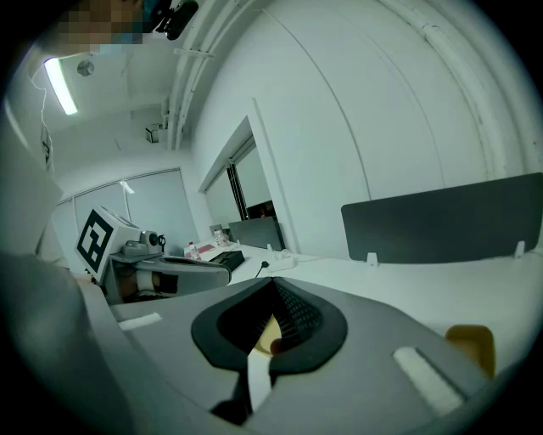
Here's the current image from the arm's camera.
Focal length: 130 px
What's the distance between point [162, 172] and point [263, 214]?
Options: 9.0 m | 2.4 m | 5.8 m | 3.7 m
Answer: 2.4 m
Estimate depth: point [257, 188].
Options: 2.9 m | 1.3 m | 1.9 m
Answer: 1.3 m
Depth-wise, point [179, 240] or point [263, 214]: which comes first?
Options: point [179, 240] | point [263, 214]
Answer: point [263, 214]
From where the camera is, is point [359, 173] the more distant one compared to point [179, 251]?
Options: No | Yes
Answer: No
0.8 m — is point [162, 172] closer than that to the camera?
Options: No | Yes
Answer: No
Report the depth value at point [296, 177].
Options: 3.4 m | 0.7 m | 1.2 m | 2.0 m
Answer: 0.7 m
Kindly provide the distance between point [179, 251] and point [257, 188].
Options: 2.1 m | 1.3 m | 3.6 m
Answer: 2.1 m
